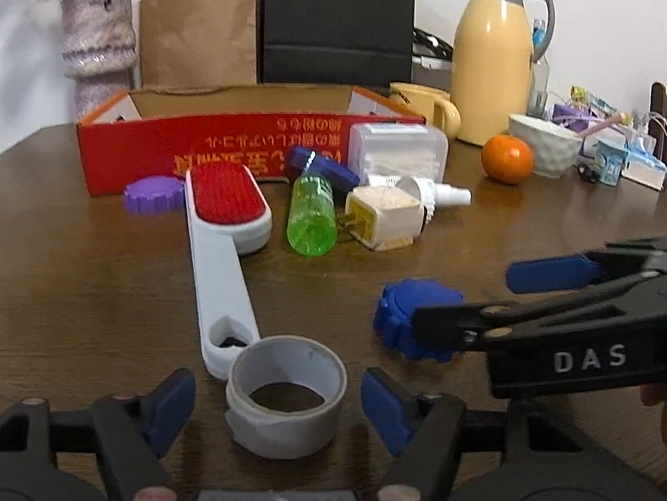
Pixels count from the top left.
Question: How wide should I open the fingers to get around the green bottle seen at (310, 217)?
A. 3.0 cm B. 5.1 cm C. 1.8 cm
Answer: A

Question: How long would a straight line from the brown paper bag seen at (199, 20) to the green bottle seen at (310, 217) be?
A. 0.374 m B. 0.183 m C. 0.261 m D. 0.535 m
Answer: D

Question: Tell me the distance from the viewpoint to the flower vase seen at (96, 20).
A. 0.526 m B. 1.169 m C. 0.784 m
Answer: A

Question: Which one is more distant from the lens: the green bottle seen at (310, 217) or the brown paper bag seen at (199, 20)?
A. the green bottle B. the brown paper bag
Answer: B

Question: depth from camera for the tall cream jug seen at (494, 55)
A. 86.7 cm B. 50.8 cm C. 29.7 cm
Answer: B

